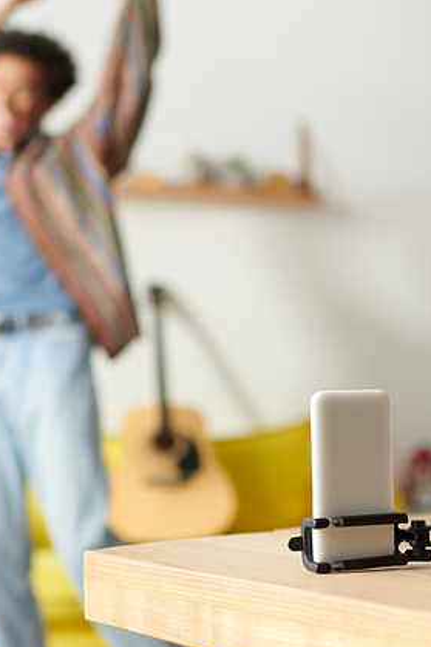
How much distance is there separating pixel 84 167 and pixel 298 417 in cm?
124

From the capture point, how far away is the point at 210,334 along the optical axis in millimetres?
2982

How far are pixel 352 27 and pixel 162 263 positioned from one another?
3.45ft

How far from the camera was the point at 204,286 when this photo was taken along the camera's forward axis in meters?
2.98

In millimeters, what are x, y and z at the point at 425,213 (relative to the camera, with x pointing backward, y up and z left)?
(-3256, 378, -724)

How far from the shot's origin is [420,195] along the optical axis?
3.26m

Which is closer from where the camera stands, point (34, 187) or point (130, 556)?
point (130, 556)

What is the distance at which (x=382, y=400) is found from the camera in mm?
562

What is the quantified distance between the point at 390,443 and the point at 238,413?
245 centimetres

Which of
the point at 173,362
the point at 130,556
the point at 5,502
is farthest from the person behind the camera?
the point at 173,362

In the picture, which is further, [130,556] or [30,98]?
[30,98]

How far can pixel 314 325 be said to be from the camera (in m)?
3.09

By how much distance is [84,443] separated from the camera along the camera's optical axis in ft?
6.14

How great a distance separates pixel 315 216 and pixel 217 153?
385 mm

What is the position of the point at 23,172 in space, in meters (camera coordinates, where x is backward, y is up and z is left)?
(-2.10, 0.33, 0.41)

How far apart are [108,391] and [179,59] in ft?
3.47

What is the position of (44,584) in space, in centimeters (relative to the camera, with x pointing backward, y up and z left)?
(-206, -56, 37)

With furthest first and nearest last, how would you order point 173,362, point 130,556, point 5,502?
point 173,362, point 5,502, point 130,556

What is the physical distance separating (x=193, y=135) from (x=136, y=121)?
0.86 m

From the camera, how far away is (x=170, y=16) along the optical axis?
3.01 meters

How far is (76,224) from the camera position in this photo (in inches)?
81.7

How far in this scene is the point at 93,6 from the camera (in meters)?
2.95
